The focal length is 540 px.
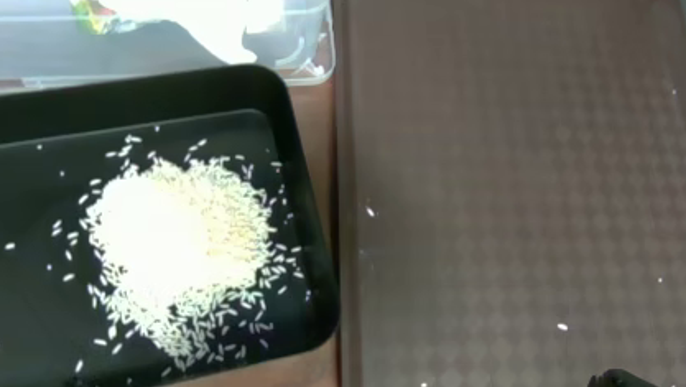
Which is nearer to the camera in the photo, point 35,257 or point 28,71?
point 35,257

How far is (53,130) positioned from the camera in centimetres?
34.5

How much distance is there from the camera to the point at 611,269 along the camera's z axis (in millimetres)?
373

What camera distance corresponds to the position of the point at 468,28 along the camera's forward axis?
43.5cm

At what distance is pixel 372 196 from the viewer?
366mm

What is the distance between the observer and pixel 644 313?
0.364 metres

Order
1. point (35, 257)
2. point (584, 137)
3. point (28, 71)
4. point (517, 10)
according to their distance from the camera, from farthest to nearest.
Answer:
1. point (517, 10)
2. point (584, 137)
3. point (28, 71)
4. point (35, 257)

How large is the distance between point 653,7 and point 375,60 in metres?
0.260

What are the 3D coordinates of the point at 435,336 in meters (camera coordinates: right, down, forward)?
(0.058, 0.091, 0.336)

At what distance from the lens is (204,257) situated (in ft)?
1.091

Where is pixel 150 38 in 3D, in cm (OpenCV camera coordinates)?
(-12.3, -9.8, 34.1)

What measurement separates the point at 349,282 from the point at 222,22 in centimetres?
18.1

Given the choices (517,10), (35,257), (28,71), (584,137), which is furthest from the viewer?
(517,10)

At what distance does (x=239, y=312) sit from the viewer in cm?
32.4

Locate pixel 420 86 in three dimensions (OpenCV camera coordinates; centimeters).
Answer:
(5.8, -8.0, 40.7)

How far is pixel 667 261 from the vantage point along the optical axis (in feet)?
1.251

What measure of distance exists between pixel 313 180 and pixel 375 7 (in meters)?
0.159

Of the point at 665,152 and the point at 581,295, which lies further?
the point at 665,152

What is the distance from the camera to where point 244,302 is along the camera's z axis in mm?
327

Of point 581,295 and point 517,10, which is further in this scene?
point 517,10

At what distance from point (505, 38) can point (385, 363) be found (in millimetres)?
275

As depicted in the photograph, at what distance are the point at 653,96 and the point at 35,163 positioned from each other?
1.519 feet

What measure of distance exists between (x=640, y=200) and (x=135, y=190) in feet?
1.177
